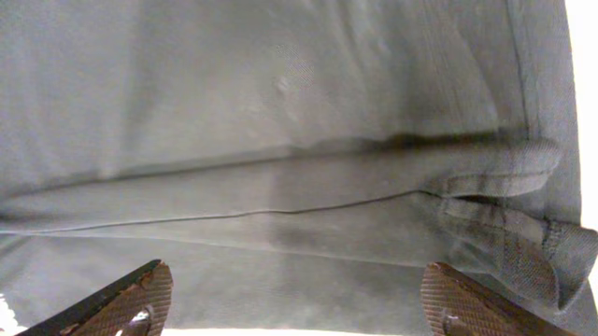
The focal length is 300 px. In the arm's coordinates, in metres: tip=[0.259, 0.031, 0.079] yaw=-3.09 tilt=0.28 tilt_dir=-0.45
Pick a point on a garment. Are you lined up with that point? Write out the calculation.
Garment: at (297, 146)
Where the gripper would land: (333, 183)
Offset right in the image ≈ -0.022 m
Offset up in the image ≈ 0.020 m
Image right, in the arm's axes = (cos(yaw), sin(yaw)) = (cos(-3.09), sin(-3.09)) = (-0.999, -0.052)
Image up, in the arm's axes = (-sin(yaw), cos(yaw)) = (0.052, -0.999)
Move = offset right × image right + offset up × image up = -0.022 × (-0.999, -0.052) + 0.020 × (0.052, -0.999) = (0.023, -0.019) m
Goal = tip + move = (0.259, 0.031) + (0.023, -0.019) = (0.282, 0.012) m
Length of the move = √(0.023² + (-0.019)²) = 0.030 m
Lined up (within 0.02 m)? 0.030 ≥ 0.02, so no
